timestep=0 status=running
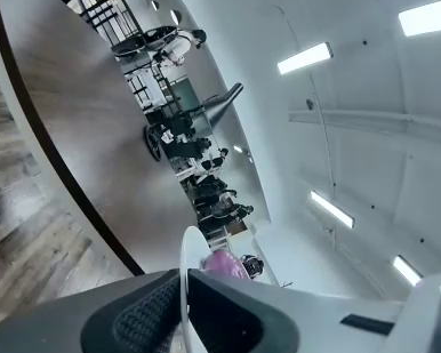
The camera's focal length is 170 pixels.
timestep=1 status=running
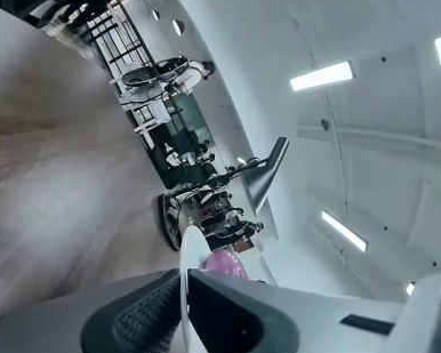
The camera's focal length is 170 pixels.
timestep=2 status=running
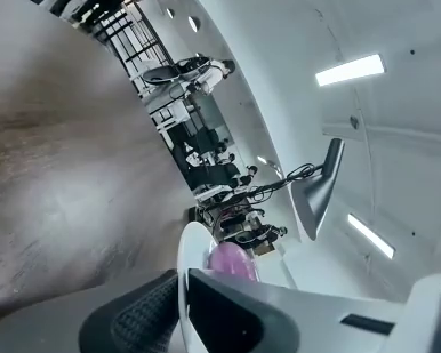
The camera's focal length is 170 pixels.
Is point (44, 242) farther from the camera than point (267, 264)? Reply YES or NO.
NO
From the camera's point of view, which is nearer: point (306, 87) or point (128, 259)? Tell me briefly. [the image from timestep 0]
Point (128, 259) is in front.
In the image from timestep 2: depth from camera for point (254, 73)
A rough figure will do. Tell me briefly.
Roughly 3.38 m from the viewpoint.
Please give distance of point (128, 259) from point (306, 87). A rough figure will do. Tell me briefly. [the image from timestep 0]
Somewhere around 4.03 m.
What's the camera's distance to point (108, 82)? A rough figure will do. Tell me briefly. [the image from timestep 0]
About 0.50 m from the camera.
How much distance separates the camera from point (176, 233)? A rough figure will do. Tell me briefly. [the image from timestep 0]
It's 0.57 m away.
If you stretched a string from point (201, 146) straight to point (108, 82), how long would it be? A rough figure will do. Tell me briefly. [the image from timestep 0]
About 2.34 m apart.
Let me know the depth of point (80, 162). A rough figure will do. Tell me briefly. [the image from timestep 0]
It's about 0.22 m away.
